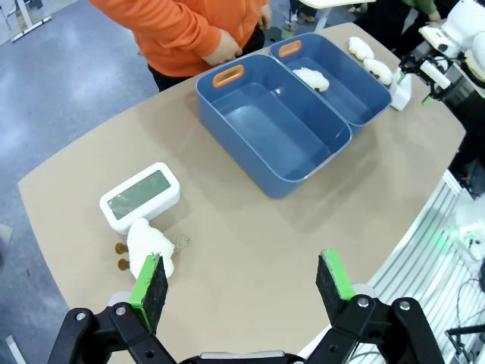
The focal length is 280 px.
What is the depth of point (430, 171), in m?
0.62
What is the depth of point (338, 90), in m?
0.66
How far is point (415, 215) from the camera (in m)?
0.55
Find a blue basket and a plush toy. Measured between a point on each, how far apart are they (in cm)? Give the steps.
Blue basket: pixel (268, 119), depth ~ 58.9 cm
Plush toy: pixel (145, 240), depth ~ 40.5 cm
Difference across the image ~ 31.1 cm
Depth difference = 58.9 - 40.5 = 18.4 cm
Straight-line distance = sqrt(difference across the image**2 + depth difference**2) = sqrt(31.1**2 + 18.4**2) = 36.1 cm
